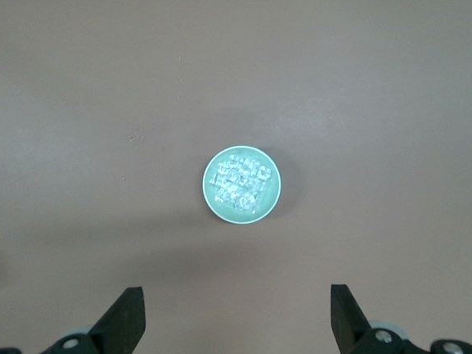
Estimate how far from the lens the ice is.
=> 57.3 centimeters
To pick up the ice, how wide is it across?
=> 9.1 centimeters
